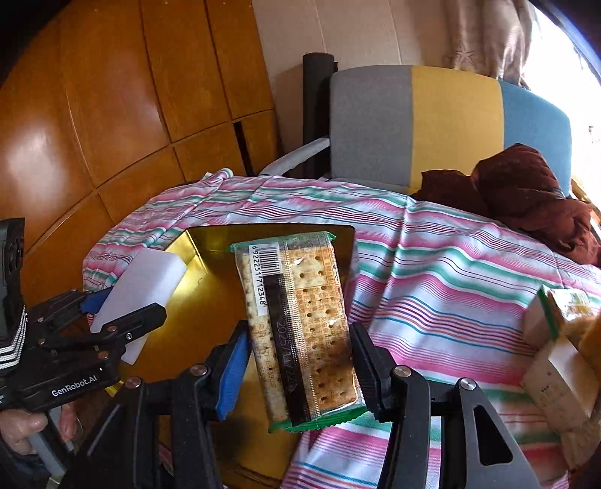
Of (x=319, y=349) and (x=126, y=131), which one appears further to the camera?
(x=126, y=131)

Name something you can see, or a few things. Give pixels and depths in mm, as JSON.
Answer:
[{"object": "chair", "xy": [413, 124], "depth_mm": 692}, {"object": "sealed cracker packet", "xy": [304, 323], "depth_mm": 106}]

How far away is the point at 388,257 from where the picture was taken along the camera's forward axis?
29.6 cm

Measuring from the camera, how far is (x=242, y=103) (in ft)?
3.326

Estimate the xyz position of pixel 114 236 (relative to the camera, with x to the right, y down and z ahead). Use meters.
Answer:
(-0.571, -0.087, 0.537)

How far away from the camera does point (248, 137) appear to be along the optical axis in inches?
44.10

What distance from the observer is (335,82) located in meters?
0.783

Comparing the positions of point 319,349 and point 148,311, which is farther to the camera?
point 148,311

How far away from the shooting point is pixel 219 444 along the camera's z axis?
0.150m

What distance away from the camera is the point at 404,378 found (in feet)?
0.227

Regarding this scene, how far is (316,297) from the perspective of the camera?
110 mm

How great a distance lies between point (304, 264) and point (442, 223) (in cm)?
31.9

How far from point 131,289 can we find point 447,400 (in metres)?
0.207

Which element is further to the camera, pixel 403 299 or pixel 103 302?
pixel 403 299

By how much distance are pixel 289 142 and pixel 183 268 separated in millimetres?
1430

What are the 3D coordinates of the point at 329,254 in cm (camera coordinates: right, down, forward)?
(1.5, -0.5, 11.6)

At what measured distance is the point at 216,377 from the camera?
0.072 m

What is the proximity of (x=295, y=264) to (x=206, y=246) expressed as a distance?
0.964 ft
